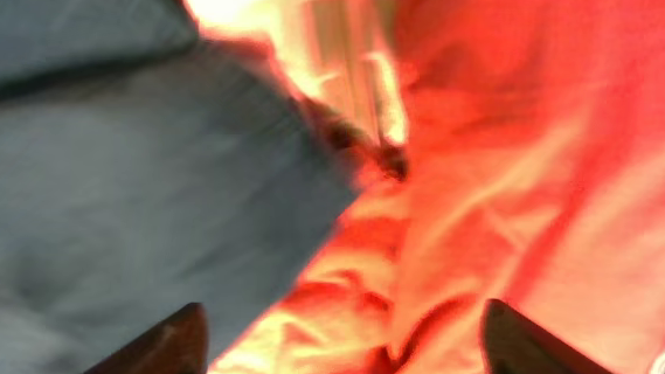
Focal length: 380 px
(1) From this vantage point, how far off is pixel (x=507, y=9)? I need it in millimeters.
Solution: 164 millimeters
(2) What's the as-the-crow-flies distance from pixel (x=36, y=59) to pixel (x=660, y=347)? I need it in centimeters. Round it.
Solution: 35 centimeters
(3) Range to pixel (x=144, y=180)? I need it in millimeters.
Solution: 202 millimeters
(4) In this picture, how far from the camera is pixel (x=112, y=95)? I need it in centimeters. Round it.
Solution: 19 centimeters
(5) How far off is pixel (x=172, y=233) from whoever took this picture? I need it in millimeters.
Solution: 208 millimeters
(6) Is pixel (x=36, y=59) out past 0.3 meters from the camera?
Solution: no
